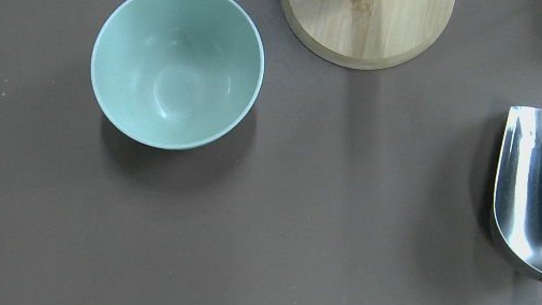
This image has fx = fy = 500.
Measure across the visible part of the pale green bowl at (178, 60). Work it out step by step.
Physical span ≈ 13.3 cm
Opposite edges: (91, 66), (263, 66)
Span in the image = 263 - 91 = 172 px
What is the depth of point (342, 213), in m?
0.412
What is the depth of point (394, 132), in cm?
41.9
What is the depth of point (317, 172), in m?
0.419
